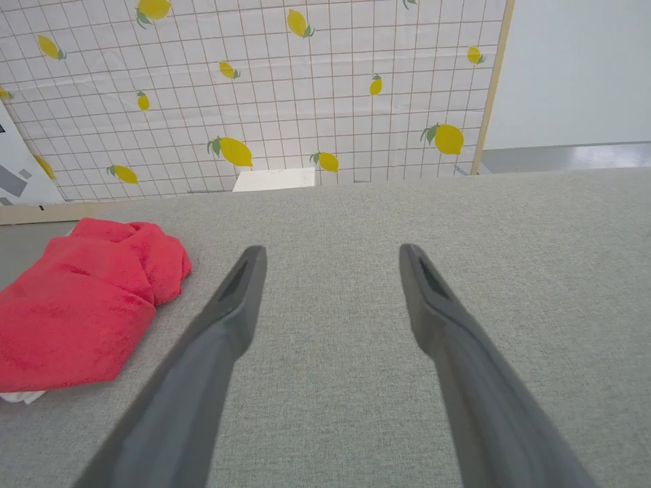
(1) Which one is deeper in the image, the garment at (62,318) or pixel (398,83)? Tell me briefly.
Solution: Comparing pixel (398,83) with the garment at (62,318), the object at greater depth is pixel (398,83).
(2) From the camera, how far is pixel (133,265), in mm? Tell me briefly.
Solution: The distance from the camera to pixel (133,265) is 253 mm.
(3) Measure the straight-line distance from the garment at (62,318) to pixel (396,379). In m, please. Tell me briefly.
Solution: The distance from the garment at (62,318) to pixel (396,379) is 0.232 m.
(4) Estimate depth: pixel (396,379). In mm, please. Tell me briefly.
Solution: The distance between the lens and pixel (396,379) is 225 mm.
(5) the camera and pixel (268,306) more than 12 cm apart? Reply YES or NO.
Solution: YES
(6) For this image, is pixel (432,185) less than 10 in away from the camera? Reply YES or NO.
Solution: NO
